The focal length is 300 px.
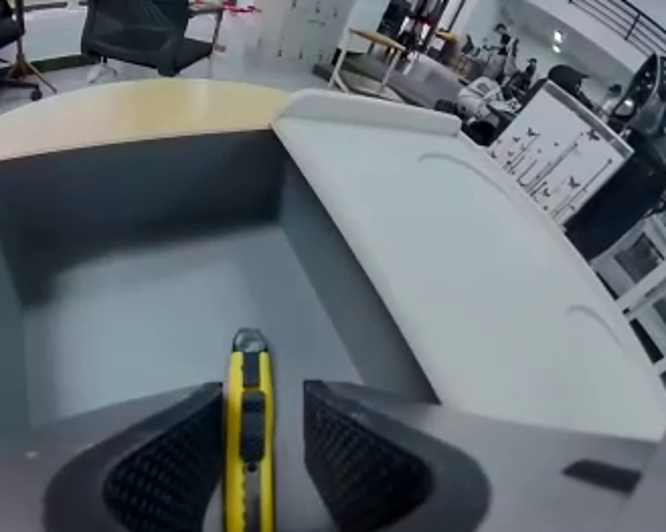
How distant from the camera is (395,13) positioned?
3.229 metres

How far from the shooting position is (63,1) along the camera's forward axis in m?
1.185

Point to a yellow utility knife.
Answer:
(247, 498)

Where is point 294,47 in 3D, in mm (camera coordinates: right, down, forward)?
(-261, -1992, 2384)

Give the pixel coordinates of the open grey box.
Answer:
[112, 205]

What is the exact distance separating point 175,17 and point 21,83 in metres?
1.185

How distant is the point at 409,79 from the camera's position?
3289 millimetres

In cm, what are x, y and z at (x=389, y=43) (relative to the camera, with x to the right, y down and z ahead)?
(39.8, -129.3, 157.8)

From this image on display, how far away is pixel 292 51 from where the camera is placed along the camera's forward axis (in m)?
2.401

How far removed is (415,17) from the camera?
3.636 m

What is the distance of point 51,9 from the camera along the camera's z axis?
42.09 inches

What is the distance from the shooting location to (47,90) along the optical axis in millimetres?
1136

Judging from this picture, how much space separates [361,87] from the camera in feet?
5.309
